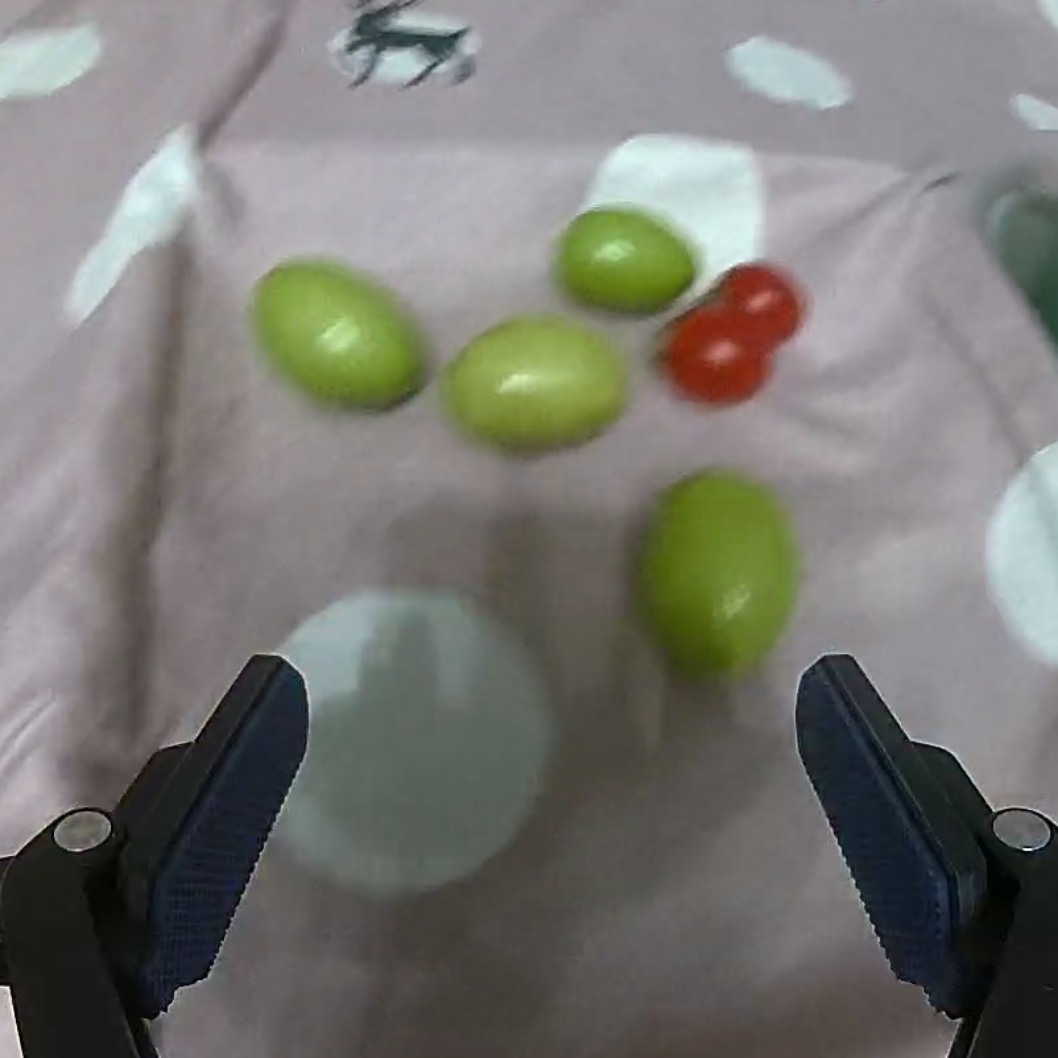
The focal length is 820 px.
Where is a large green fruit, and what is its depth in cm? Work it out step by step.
Position in the image: (720, 552)
Edges: (692, 675), (742, 476)
Apparent size = √((742 - 692)² + (675 - 476)²) = 205 px
Actual size ≈ 4.7 cm
Distance from the camera = focal length · actual size / apparent size = 820 · 4.7 / 205 = 18.8 cm
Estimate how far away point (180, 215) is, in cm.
22.0
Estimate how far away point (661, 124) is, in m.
0.330
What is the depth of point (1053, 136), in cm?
40.5
